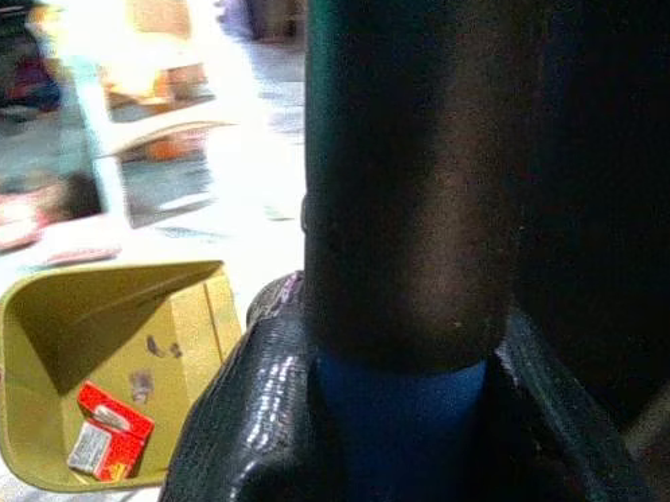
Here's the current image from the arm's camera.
Which one is less deep in the scene, pixel (346, 403) or pixel (201, 263)?

pixel (346, 403)

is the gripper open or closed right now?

it looks closed around a big dark cylinder with a blue lower part.

Estimate depth: pixel (459, 458). Give it in inches. Digits only.

2.6

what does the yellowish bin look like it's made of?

it looks like it's made of plastic.

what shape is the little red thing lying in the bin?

it's a rectangular box shape.

camera to the spot at pixel (119, 350) distance pls
Give it in inches. Digits only.

28.4

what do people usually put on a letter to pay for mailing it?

a postage stamp

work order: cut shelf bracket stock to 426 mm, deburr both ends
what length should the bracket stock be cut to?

it should be cut to 426 mm.

